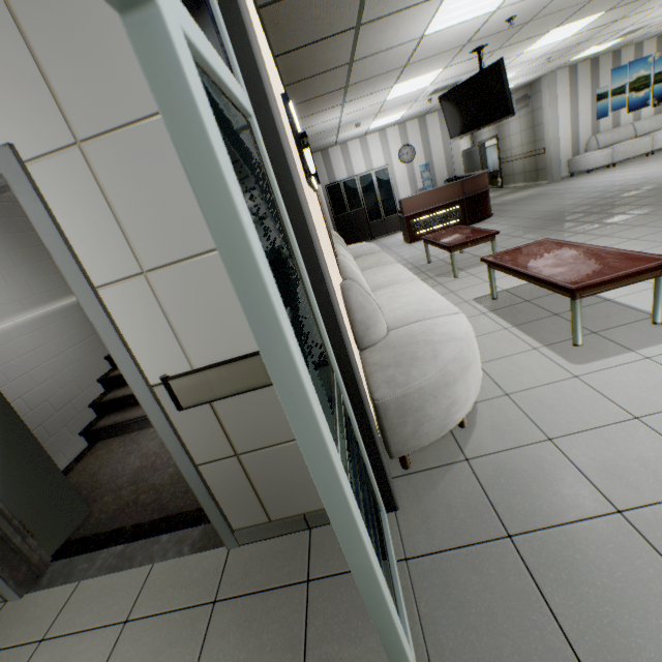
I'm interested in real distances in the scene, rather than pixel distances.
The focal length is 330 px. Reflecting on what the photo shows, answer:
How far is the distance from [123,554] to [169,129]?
2.62 m

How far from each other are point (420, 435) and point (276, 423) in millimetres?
873

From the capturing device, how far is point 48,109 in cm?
118

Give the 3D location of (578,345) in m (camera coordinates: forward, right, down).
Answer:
(2.71, 2.03, 0.12)

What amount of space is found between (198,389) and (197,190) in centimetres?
115

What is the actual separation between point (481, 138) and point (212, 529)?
18614 mm

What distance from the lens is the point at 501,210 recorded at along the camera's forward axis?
9.65 metres

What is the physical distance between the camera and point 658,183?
698 cm

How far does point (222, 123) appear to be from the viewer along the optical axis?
2.56 ft

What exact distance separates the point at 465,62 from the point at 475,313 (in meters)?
5.62

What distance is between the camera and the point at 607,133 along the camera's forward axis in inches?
433

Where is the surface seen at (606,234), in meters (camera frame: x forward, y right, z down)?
(5.03, 4.19, -1.47)

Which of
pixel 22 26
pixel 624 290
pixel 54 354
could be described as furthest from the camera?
pixel 54 354

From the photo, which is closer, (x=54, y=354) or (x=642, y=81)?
(x=54, y=354)

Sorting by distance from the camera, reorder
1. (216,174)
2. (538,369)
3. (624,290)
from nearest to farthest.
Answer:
(216,174) → (538,369) → (624,290)

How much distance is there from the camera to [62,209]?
4.25ft

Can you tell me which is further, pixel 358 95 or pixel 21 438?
pixel 358 95

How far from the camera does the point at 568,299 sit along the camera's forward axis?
3508 mm

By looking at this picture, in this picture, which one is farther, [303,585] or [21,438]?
[21,438]

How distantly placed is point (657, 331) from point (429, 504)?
236 cm

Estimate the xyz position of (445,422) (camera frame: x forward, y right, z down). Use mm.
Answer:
(2004, 692, 554)

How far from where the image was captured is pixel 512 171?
13.8 metres

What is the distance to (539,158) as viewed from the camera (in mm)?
11984
